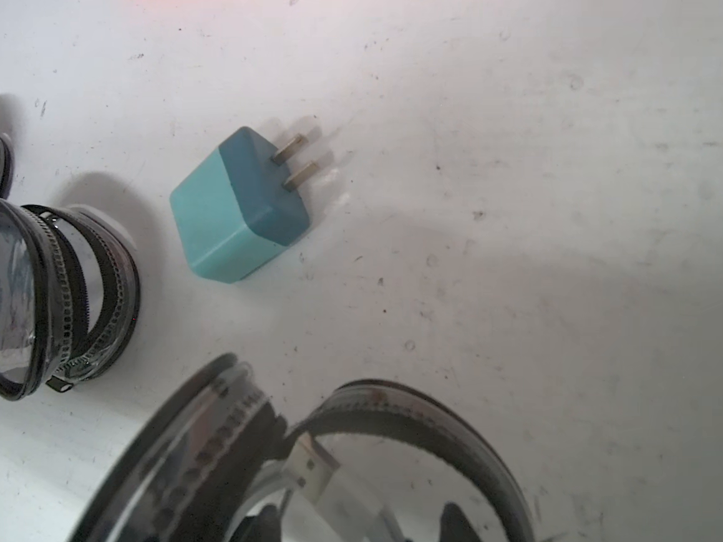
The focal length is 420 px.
Where does the teal plug at x=240, y=214 sit relative to the end effector, in its frame, along all three axes, in centimeters?
Left 4.5 centimetres / up 4.1 centimetres / forward 8.5 centimetres

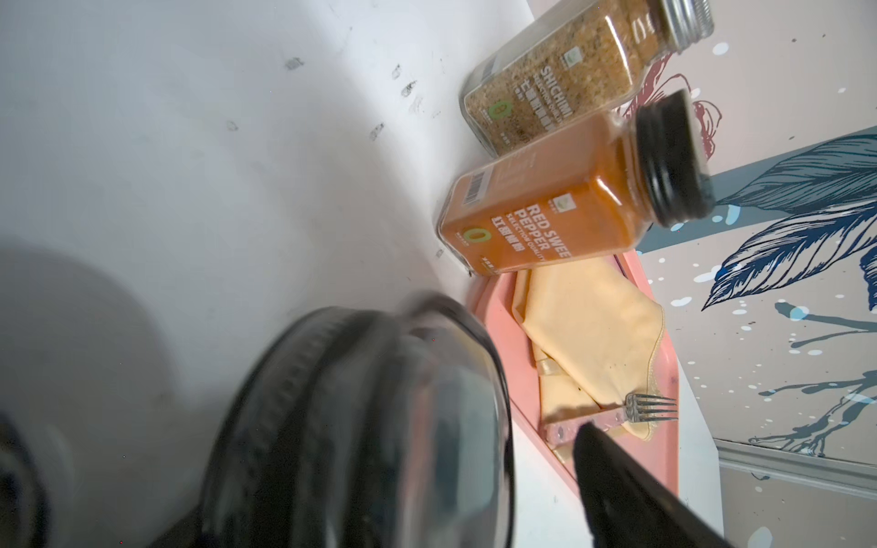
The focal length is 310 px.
Where does the pink tray at x=656, y=453 sit relative to the end effector, in its frame, along all three axes, in centimeters?
Right 25.2 centimetres / down 24.9 centimetres / forward 16.2 centimetres

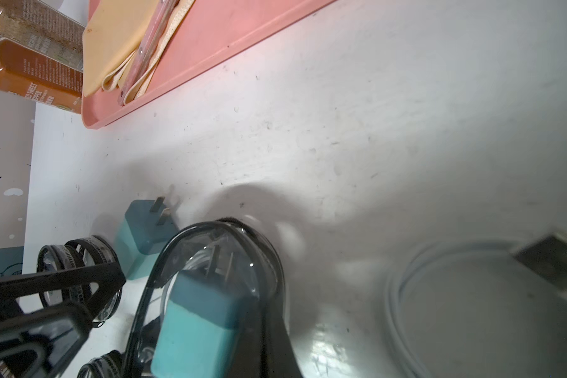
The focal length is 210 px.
Where does the pink tray at x=223, y=26 sit relative to the end effector, in its frame, along all three axes, in centimeters?
Left 3.0 centimetres / up 11.6 centimetres / forward 12.6 centimetres

